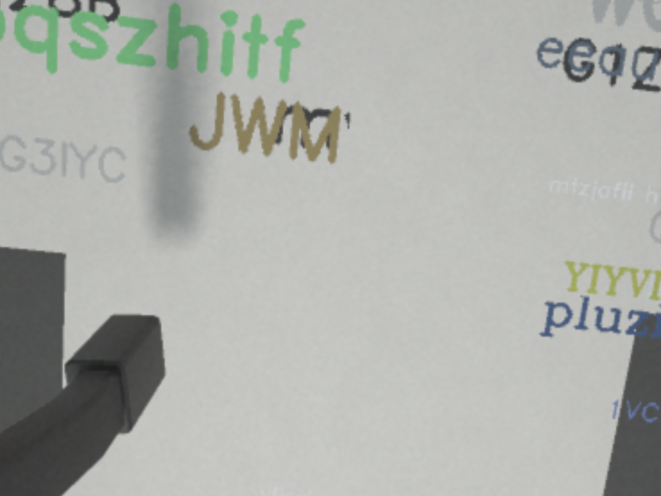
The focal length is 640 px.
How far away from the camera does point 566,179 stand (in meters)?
0.130

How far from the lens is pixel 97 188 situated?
0.437ft

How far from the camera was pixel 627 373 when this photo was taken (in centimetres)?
13.7

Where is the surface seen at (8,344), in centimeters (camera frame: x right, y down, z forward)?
(-6.8, 2.0, 13.9)

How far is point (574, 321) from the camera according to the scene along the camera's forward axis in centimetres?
13.6

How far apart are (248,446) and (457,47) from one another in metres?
0.096

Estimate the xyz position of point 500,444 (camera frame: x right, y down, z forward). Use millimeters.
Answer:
(38, 44, 141)

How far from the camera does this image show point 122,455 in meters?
0.143

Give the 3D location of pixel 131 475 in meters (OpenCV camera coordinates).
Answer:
(-0.044, 0.051, 0.144)

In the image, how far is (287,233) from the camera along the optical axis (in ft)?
0.439

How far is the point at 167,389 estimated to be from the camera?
0.461 ft

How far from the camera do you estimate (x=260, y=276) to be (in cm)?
13.6

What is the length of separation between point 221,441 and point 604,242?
9.4 centimetres

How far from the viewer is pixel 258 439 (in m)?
0.142
